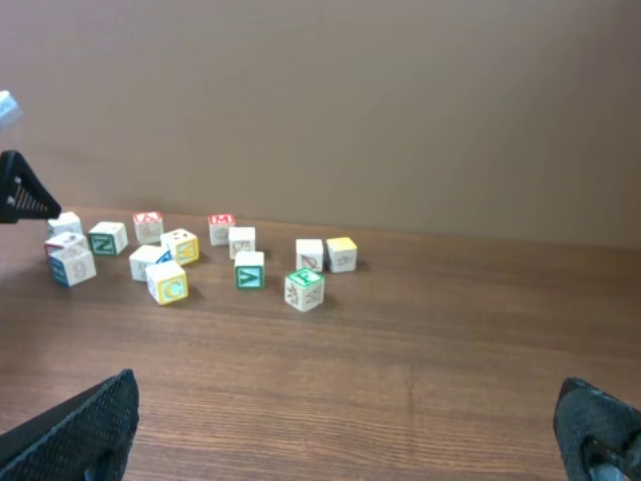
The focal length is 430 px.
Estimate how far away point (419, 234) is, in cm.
63.4
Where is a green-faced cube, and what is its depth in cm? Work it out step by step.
Location: (249, 259)
Opposite edges: (249, 251), (249, 287)
Apparent size = 287 − 251 = 36 px
Real size ≈ 3.9 cm
Depth = focal length × real size ÷ apparent size = 430 × 3.9 ÷ 36 = 46.6 cm
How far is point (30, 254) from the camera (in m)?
0.498
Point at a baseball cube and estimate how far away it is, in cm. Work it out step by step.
Location: (180, 242)
Opposite edges: (175, 229), (186, 264)
Apparent size = √((186 − 175)² + (264 − 229)²) = 37 px
Real size ≈ 4.3 cm
Depth = focal length × real size ÷ apparent size = 430 × 4.3 ÷ 37 = 50.0 cm
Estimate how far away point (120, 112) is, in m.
0.579
